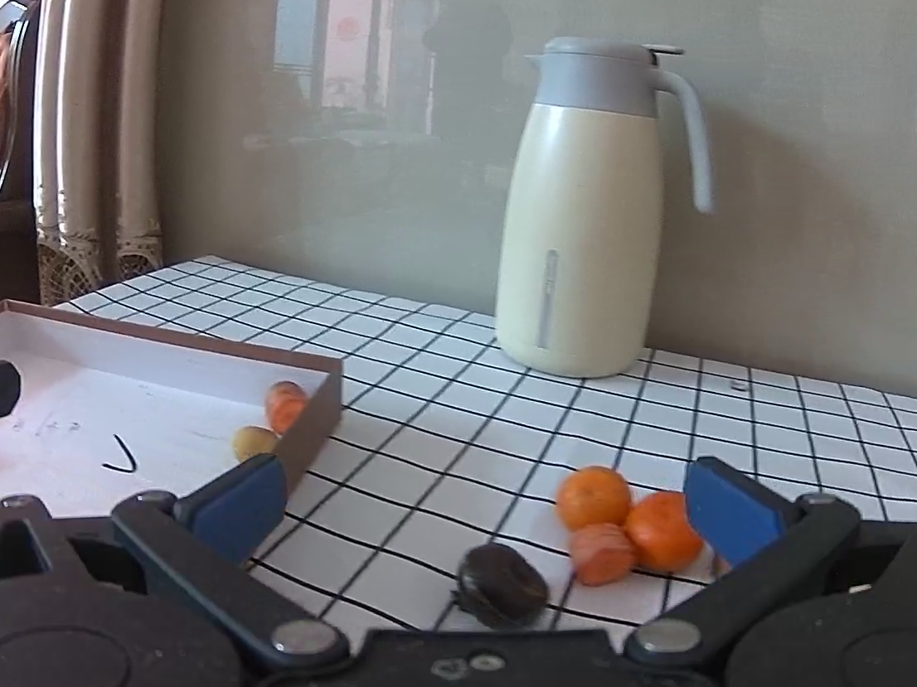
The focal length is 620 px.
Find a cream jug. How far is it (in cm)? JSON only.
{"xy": [583, 216], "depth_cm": 46.6}
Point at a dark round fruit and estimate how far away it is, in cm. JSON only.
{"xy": [504, 585], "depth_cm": 24.4}
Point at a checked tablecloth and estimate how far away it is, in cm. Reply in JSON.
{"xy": [877, 465], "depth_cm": 39.0}
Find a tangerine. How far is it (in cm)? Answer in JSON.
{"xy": [593, 495], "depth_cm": 30.5}
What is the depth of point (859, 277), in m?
0.516
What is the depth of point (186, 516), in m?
0.087
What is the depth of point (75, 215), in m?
0.675
